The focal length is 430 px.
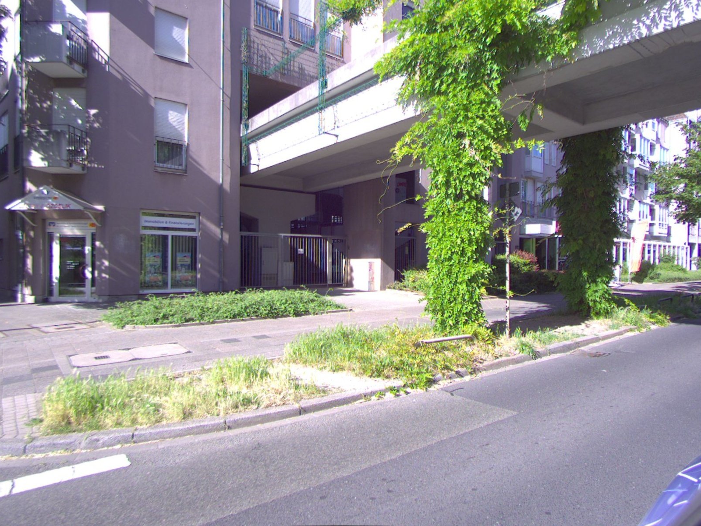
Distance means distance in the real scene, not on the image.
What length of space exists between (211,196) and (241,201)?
292 centimetres

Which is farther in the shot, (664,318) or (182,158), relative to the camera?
(182,158)

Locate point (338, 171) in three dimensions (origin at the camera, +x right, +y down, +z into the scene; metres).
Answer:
(-0.48, -3.59, 17.65)

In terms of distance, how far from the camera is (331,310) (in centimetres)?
1095

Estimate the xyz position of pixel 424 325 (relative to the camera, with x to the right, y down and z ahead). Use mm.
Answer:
(1346, 1106, 7995)

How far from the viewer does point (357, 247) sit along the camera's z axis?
1863 centimetres

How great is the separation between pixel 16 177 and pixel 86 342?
34.2ft

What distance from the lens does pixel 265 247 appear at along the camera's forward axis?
18.3m

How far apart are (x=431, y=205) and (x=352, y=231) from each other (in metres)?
11.2

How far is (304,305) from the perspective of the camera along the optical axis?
10.5 m

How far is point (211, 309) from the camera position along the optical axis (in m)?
9.43

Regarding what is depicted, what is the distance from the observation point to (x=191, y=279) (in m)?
15.6

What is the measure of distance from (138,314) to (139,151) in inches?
267

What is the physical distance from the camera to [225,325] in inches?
349

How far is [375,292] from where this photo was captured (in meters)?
16.2

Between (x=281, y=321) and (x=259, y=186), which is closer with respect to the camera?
(x=281, y=321)

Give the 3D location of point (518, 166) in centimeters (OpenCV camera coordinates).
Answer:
(906, -499, 2355)

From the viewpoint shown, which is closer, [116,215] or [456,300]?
[456,300]

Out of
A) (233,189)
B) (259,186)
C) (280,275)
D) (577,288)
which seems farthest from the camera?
(259,186)

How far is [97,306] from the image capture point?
1187 cm

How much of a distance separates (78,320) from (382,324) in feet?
21.5

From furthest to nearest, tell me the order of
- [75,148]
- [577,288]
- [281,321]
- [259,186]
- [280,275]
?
[259,186]
[280,275]
[75,148]
[577,288]
[281,321]

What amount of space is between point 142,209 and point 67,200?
7.04ft
